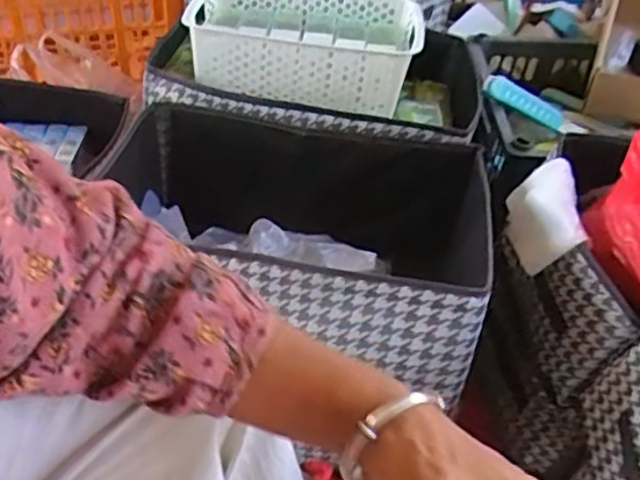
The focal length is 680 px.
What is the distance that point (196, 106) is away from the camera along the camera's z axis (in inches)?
33.07

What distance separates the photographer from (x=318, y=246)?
2.731 ft

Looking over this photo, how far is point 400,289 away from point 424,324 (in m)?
0.049

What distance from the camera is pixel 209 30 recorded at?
82.4 cm

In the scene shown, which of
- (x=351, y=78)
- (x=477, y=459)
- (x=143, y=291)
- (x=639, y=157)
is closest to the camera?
(x=477, y=459)

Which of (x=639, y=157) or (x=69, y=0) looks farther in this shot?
(x=69, y=0)

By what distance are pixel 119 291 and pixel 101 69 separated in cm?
102.2

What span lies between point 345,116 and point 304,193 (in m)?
0.120

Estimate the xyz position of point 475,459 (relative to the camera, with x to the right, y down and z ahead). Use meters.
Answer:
(0.070, 0.099, 0.314)

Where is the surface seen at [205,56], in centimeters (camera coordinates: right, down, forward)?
(-14.4, -23.0, 83.9)

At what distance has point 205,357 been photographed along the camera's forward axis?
1.116 ft

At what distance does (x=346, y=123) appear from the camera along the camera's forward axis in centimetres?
82.8

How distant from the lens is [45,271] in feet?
1.033

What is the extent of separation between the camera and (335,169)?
2.841 ft

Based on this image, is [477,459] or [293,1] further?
[293,1]

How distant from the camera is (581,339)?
0.740 meters

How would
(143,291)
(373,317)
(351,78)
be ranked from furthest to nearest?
(351,78) → (373,317) → (143,291)

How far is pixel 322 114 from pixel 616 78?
0.535 metres

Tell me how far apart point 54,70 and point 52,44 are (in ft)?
0.159

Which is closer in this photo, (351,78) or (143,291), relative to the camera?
(143,291)

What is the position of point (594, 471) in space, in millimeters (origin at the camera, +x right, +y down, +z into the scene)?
(261, 222, 677)

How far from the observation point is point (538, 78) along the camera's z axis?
1307 millimetres

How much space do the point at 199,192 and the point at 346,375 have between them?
2.023 ft
